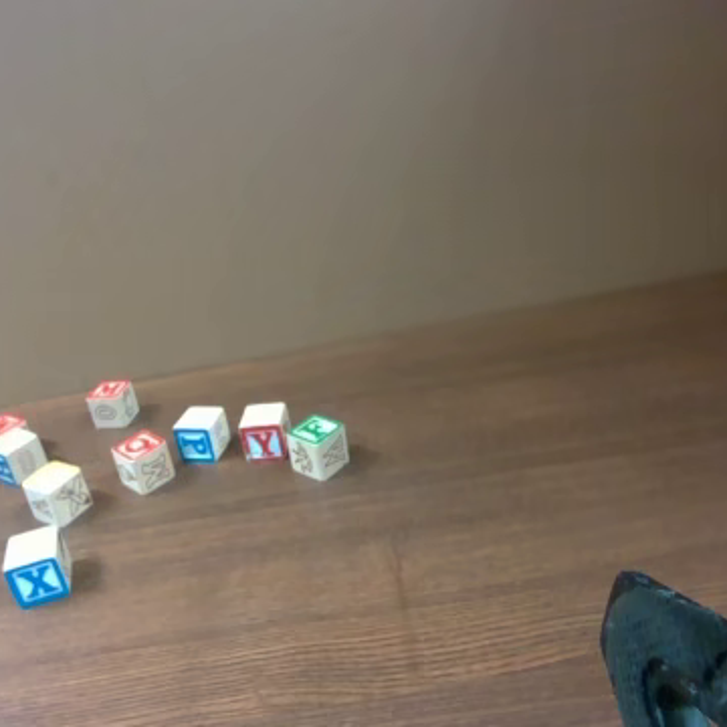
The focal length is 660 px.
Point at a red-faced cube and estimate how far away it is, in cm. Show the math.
Location: (265, 421)
Endpoints: (264, 404), (264, 459)
Size in the image = 459 - 404 = 55 px
Actual size: about 3.9 cm
Depth = focal length * actual size / size in the image = 660 * 3.9 / 55 = 46.8 cm
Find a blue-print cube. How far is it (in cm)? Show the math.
Location: (37, 558)
Endpoints: (26, 533), (49, 600)
Size in the image = sqrt((49 - 26)^2 + (600 - 533)^2) = 71 px
Actual size: about 4.0 cm
Depth = focal length * actual size / size in the image = 660 * 4.0 / 71 = 37.2 cm
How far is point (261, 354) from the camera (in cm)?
63.6
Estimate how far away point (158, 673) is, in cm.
31.9
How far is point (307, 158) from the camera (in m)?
0.562
